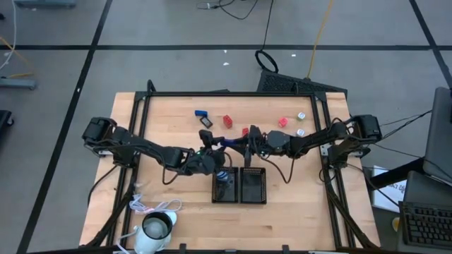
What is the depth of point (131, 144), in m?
0.673
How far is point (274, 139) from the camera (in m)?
0.754
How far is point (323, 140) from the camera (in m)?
0.727
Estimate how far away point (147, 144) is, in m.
0.701
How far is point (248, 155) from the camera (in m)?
0.781
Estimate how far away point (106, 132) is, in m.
0.703
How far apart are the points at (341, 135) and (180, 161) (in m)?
0.516
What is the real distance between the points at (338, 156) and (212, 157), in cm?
49.4
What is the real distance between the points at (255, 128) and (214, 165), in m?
0.196
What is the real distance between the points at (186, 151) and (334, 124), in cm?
48.4
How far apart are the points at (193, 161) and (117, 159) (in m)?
0.378
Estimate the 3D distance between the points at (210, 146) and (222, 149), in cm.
8.5
